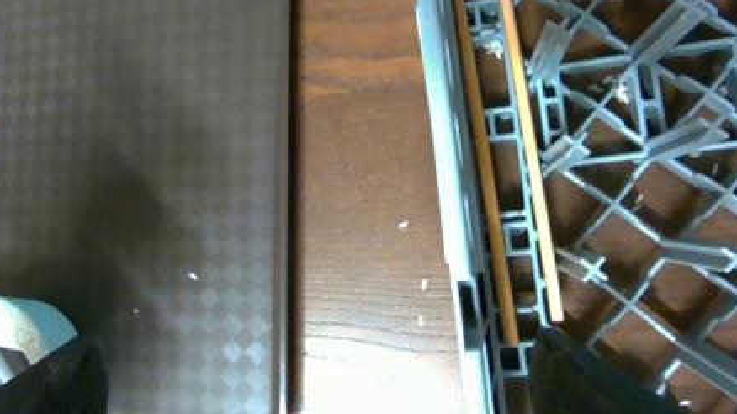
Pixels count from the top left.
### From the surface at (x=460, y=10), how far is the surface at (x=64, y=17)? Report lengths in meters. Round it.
0.31 meters

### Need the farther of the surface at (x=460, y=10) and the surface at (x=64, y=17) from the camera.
the surface at (x=64, y=17)

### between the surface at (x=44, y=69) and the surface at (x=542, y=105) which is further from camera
the surface at (x=44, y=69)

